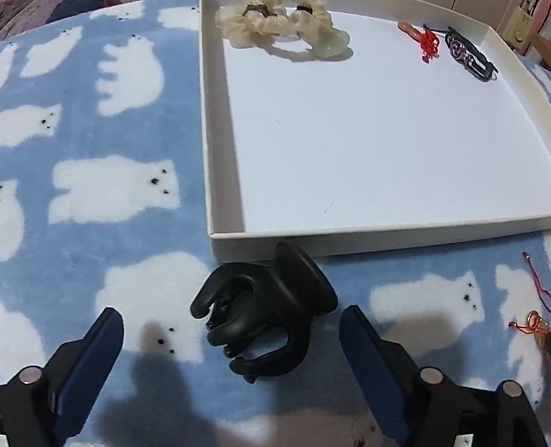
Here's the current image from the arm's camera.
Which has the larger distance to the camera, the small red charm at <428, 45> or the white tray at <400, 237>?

the small red charm

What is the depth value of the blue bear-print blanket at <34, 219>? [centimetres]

13.7 centimetres

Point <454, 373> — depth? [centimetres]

13.7 centimetres

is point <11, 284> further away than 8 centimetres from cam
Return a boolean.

true

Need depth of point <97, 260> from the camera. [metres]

0.135 metres

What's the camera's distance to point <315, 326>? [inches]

5.5 inches

